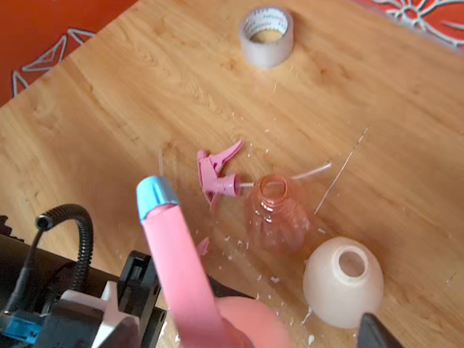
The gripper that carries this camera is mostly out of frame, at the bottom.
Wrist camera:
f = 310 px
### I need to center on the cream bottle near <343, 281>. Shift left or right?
right

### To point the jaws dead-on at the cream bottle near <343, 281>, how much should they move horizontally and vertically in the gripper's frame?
right: 8 cm and down: 11 cm

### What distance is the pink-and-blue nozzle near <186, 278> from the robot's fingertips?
3 cm

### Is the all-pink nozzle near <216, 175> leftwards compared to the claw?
yes

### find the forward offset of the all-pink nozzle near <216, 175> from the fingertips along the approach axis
33 cm

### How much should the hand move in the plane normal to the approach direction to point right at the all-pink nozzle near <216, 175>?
left: 5 cm and down: 14 cm

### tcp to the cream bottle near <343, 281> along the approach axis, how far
12 cm

